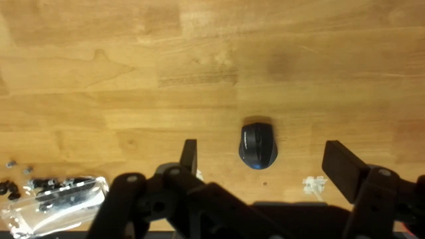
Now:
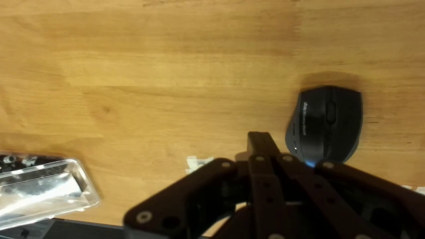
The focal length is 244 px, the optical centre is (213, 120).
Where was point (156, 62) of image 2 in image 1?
[163, 114]
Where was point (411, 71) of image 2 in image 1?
[293, 114]
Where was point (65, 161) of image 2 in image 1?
[96, 179]
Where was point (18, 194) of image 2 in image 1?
[56, 207]
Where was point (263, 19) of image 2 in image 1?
[219, 92]
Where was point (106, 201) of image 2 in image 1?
hidden
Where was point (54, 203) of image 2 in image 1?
[86, 212]
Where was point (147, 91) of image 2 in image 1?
[157, 130]
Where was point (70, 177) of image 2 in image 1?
[100, 190]
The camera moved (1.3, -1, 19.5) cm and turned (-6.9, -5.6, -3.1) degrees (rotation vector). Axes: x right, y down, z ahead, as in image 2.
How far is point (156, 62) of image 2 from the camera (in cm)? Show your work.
Same point in image 1: (163, 114)
Lens distortion: small
Without the rotation = (163, 114) rotated by (6.9, 5.6, 3.1) degrees = (188, 83)
Disparity in x = 188 - 156 = 32 px
Pixels from centre = 188 - 213 = -25 px
Depth = (focal length × move right - pixels from centre × move ahead) / disparity = (244 × 1.3 - (-25) × 19.5) / 32 = (317.2 - (-487.5)) / 32 = 804.7 / 32 = 25.1 cm
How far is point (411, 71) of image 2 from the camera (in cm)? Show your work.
Same point in image 1: (293, 114)
Lens distortion: small
Without the rotation = (293, 114) rotated by (6.9, 5.6, 3.1) degrees = (322, 89)
Disparity in x = 322 - 411 = -89 px
Pixels from centre = 322 - 213 = 109 px
Depth = (focal length × move right - pixels from centre × move ahead) / disparity = (244 × 1.3 - 109 × 19.5) / (-89) = (317.2 - 2125.5) / (-89) = -1808.3 / (-89) = 20.3 cm
